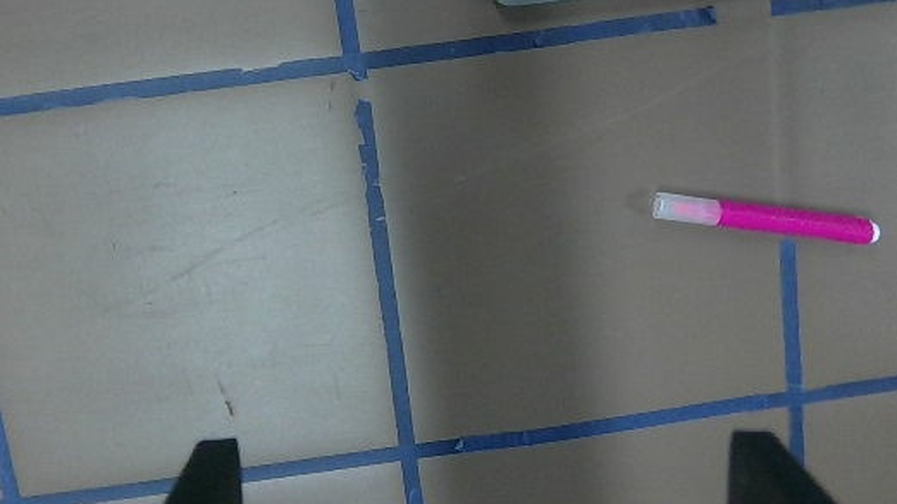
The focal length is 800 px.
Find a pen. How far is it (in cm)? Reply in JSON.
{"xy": [763, 215], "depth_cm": 46.2}
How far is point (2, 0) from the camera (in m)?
0.43
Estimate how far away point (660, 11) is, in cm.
44.9
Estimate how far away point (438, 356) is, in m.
0.48
